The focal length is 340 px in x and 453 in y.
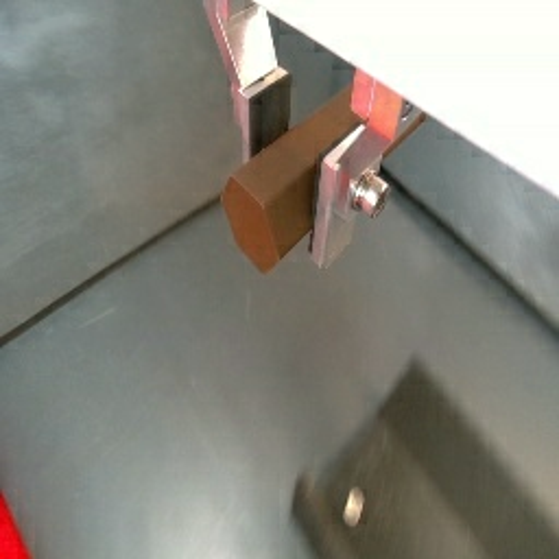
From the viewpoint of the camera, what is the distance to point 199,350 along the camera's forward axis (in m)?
0.265

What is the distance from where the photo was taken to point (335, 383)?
0.828ft

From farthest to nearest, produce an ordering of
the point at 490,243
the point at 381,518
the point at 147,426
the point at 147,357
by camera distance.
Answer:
the point at 490,243 > the point at 147,357 > the point at 147,426 > the point at 381,518

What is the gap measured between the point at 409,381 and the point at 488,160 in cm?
17.4

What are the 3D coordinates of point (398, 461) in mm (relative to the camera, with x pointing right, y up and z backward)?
(81, -87, -220)

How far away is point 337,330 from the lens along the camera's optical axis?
27.2 cm

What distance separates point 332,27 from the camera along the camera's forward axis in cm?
8.3

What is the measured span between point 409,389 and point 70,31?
1.058 feet

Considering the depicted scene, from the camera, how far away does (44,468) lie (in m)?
0.227

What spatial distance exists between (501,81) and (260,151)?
0.095m

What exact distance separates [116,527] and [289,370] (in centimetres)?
13.6

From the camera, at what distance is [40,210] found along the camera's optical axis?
26.9cm

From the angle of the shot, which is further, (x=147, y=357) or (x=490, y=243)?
(x=490, y=243)

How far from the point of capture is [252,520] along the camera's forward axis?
21.2 centimetres

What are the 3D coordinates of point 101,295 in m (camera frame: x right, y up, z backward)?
(-0.145, -0.009, -0.288)

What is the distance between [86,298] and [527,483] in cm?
34.2

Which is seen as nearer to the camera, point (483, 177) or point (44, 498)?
point (44, 498)

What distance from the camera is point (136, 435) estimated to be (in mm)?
236

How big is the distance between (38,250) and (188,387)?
0.149 metres

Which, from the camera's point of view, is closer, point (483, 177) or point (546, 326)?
point (546, 326)

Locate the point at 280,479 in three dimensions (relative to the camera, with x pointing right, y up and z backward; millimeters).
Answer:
(5, -97, -223)

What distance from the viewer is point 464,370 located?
256 mm

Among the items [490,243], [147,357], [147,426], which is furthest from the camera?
[490,243]
